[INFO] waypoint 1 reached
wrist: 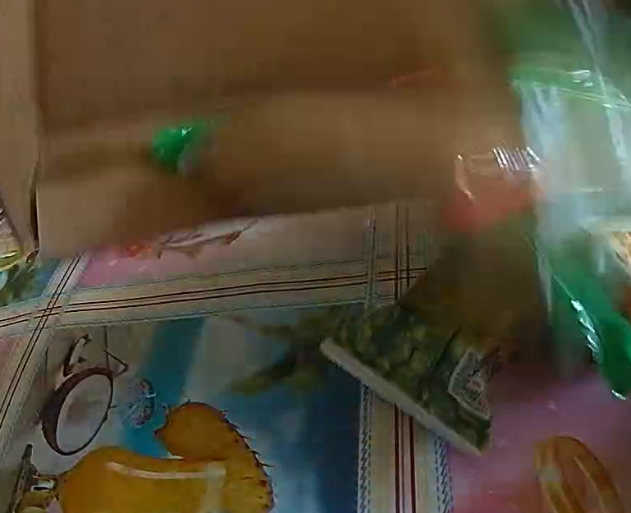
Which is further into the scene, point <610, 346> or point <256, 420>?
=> point <256, 420>
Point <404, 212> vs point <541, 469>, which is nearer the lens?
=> point <541, 469>
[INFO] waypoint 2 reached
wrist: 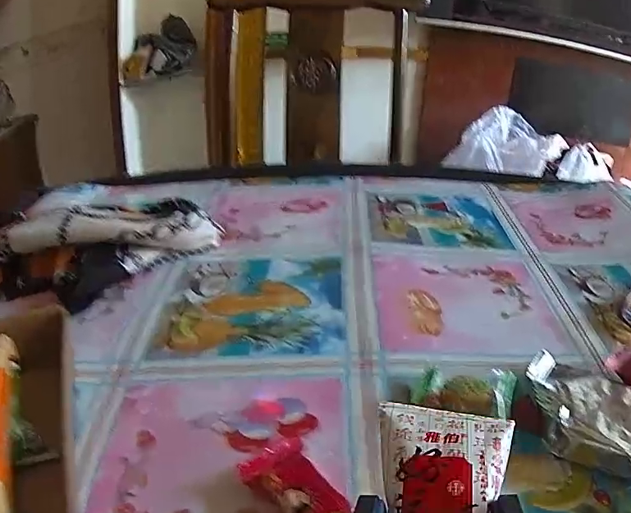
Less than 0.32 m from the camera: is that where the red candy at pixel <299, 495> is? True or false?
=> true
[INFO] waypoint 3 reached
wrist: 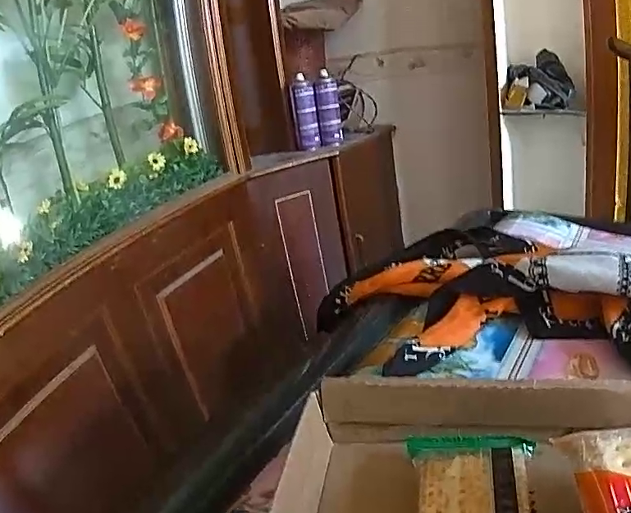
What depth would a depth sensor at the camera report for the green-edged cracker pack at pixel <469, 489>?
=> 0.184 m
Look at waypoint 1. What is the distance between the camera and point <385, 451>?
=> 0.119 m
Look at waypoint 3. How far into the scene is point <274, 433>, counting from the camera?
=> 0.290 m
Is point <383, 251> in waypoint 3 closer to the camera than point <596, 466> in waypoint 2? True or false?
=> false
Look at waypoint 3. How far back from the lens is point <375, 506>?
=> 0.211 m
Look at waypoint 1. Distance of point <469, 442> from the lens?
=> 0.113 m
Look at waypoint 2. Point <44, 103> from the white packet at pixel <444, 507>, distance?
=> 1.777 m
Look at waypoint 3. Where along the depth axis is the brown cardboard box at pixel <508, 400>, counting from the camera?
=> 0.221 m
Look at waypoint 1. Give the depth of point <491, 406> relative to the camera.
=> 0.123 m
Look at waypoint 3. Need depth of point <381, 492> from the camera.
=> 0.217 m
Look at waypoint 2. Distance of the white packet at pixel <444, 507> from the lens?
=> 0.104 m
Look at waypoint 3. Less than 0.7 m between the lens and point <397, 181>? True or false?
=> false
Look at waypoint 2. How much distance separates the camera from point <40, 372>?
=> 0.283 m
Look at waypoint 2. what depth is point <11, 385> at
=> 0.218 m
